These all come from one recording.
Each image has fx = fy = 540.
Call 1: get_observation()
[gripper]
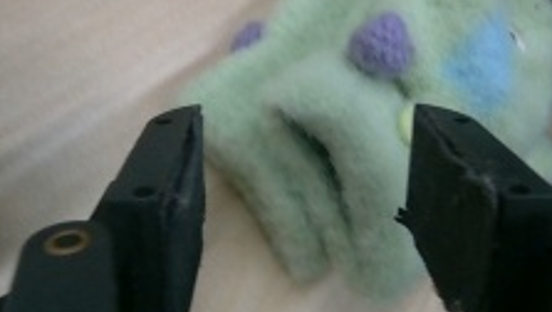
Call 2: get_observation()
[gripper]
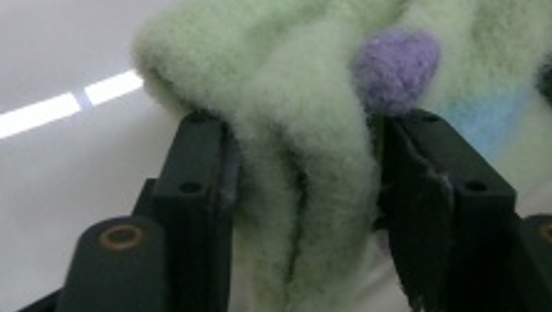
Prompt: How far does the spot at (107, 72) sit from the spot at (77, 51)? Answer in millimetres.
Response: ~10 millimeters

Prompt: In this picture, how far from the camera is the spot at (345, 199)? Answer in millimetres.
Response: ~89 millimeters

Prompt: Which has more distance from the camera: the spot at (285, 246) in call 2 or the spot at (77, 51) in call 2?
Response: the spot at (77, 51) in call 2

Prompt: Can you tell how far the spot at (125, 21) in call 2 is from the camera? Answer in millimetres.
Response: ~152 millimeters

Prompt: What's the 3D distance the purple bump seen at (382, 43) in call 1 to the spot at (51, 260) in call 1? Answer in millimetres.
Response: ~92 millimeters

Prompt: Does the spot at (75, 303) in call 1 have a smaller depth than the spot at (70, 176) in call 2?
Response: yes

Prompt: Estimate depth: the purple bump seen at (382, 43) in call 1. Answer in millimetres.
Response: ~129 millimeters

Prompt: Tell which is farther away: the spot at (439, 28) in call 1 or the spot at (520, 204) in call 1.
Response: the spot at (439, 28) in call 1

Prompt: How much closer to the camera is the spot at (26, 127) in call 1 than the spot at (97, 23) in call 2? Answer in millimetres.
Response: 20 millimeters

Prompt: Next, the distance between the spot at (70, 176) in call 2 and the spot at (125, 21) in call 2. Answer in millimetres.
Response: ~47 millimeters

